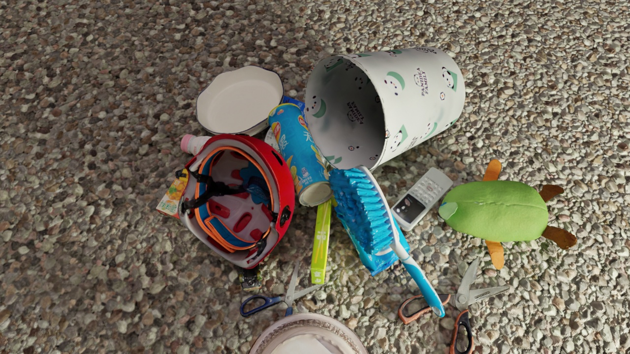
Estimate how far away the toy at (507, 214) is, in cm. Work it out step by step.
Edges: (488, 163), (576, 242)
Actual size across the line of sight ≈ 22.9 cm
Size in the image = √((576 - 488)² + (242 - 163)²) = 118 px
Focal length ≈ 450 px
Distance from the camera = focal length · actual size / size in the image = 450 · 22.9 / 118 = 87.3 cm
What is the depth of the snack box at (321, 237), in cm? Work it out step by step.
Edges: (324, 202), (316, 284)
Actual size across the line of sight ≈ 15.5 cm
Size in the image = √((324 - 316)² + (284 - 202)²) = 82 px
Distance from the camera = focal length · actual size / size in the image = 450 · 15.5 / 82 = 85.1 cm
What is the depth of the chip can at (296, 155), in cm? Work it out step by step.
Edges: (280, 103), (321, 204)
Actual size across the line of sight ≈ 20.8 cm
Size in the image = √((321 - 280)² + (204 - 103)²) = 109 px
Distance from the camera = focal length · actual size / size in the image = 450 · 20.8 / 109 = 85.9 cm
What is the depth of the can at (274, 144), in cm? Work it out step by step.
Edges: (265, 135), (328, 171)
Actual size across the line of sight ≈ 15.5 cm
Size in the image = √((328 - 265)² + (171 - 135)²) = 73 px
Distance from the camera = focal length · actual size / size in the image = 450 · 15.5 / 73 = 95.5 cm
